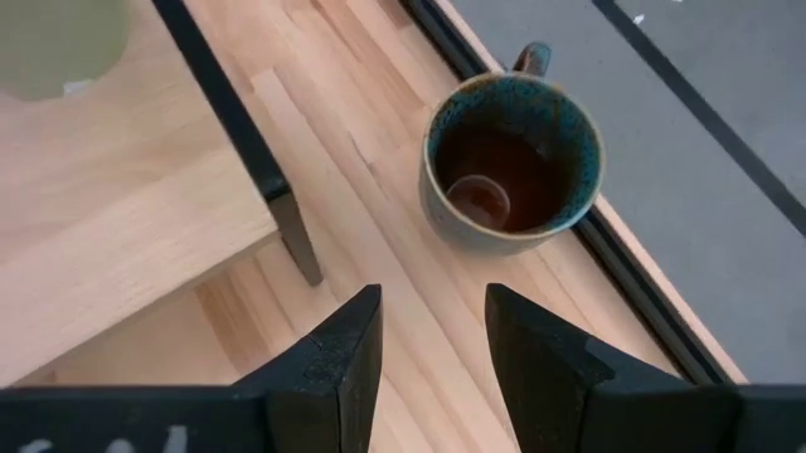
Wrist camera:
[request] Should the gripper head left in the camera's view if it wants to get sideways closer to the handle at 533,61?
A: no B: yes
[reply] A: no
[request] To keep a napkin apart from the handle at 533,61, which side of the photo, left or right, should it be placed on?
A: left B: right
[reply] A: left
